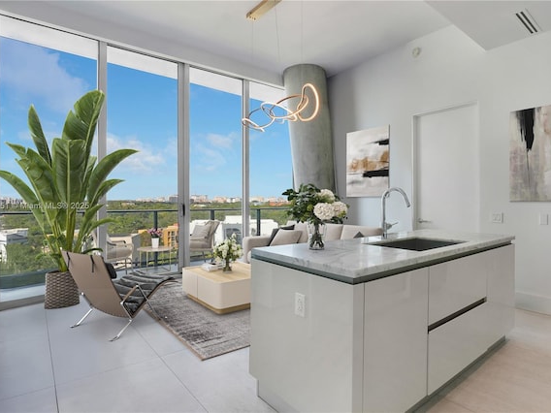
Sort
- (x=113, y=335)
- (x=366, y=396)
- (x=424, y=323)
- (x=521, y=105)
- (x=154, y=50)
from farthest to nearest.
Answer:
(x=154, y=50), (x=521, y=105), (x=113, y=335), (x=424, y=323), (x=366, y=396)

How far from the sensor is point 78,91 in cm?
427

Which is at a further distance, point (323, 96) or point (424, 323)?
point (323, 96)

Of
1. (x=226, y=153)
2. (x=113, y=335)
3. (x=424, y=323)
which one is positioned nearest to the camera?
(x=424, y=323)

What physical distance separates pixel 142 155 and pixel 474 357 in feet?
14.8

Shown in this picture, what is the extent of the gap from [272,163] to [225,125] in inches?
43.9

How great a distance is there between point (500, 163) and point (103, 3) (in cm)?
498

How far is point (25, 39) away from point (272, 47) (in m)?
3.12

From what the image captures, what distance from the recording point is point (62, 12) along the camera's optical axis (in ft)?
13.1

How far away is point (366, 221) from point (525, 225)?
2198 mm

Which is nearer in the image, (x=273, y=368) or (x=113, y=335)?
(x=273, y=368)

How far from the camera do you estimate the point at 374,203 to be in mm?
5351

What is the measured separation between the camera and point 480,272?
7.55ft

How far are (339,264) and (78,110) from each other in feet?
11.1

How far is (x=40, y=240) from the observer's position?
3956 mm

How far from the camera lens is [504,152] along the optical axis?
12.5ft

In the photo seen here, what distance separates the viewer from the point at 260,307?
191cm

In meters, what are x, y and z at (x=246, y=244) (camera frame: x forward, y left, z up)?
(5.12, 0.44, -0.59)

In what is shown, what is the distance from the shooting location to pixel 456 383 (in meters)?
2.14

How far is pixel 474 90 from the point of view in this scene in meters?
4.09

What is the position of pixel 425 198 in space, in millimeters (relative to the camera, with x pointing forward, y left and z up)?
(4710, -2124, 116)

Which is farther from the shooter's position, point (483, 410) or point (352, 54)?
point (352, 54)

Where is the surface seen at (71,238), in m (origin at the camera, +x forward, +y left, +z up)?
(3.63, 2.23, -0.36)
